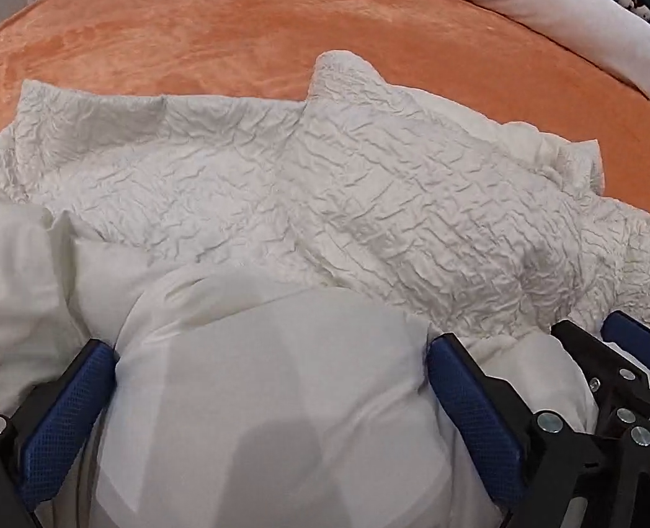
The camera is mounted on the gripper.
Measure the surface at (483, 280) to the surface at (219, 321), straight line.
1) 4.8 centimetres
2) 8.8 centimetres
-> 2)
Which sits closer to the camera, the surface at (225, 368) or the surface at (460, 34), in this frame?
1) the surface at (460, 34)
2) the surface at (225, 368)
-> 2)
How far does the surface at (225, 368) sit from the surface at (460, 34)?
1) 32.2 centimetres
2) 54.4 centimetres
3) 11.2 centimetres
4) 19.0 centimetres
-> 2)
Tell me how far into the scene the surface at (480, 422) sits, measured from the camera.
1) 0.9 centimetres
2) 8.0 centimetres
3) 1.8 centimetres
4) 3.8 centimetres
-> 2)
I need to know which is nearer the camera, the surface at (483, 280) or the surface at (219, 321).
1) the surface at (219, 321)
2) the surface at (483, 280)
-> 1)
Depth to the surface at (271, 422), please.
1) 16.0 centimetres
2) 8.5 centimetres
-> 2)
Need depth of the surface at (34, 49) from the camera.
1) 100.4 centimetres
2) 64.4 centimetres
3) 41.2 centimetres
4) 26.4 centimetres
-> 4)
